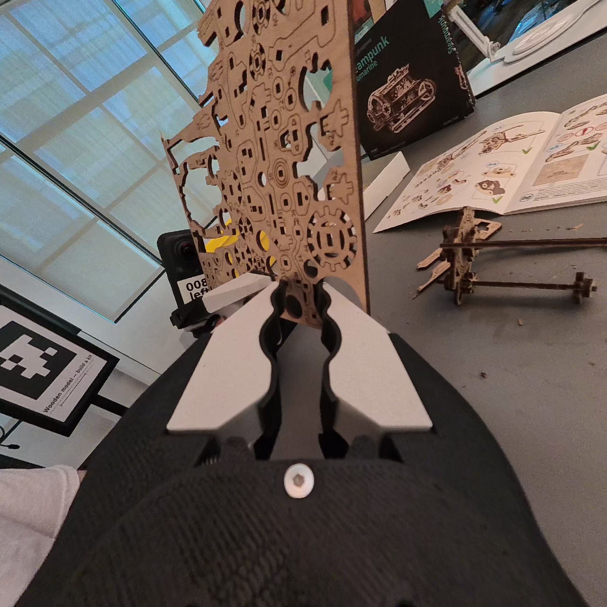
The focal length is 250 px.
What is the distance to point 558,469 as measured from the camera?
108mm

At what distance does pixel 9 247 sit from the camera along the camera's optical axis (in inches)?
80.10

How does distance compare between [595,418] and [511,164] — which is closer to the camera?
[595,418]

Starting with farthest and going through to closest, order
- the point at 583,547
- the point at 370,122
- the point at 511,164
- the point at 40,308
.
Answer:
the point at 40,308
the point at 370,122
the point at 511,164
the point at 583,547

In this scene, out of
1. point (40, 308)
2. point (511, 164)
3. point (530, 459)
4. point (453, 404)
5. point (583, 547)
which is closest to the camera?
point (453, 404)

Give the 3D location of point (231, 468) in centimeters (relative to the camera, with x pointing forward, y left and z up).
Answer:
(5.2, 1.5, -3.4)

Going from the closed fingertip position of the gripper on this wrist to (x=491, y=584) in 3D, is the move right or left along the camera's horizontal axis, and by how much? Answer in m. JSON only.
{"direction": "right", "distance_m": 0.030}

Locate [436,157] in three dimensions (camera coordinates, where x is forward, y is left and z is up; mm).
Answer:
(352, -183, 202)

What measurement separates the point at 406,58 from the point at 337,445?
1.633 ft

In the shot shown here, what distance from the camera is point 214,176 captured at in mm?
172

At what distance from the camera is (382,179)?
371 mm

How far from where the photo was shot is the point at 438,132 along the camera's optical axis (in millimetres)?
411

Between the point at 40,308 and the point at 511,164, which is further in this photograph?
the point at 40,308

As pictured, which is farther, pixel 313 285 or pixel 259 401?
pixel 313 285

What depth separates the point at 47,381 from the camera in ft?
1.944

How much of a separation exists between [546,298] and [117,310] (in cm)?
297.1

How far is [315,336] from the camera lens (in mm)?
279

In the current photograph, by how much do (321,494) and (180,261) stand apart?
0.884 feet

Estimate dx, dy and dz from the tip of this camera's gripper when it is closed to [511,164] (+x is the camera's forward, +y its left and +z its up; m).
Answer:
(0.082, -0.194, 0.116)

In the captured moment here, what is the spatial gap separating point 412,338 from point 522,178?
18.0cm

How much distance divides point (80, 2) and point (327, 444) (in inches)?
149.02

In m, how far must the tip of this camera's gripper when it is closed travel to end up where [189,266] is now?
0.174

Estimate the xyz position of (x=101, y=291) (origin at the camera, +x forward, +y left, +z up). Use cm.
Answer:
(234.9, 186.5, 11.5)

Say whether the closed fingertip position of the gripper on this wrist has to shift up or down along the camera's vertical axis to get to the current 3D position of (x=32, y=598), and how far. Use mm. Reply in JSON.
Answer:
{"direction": "down", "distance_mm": 60}

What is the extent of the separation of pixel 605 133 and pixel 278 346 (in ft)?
1.120

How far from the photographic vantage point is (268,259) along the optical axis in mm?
160

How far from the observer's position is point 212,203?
2808mm
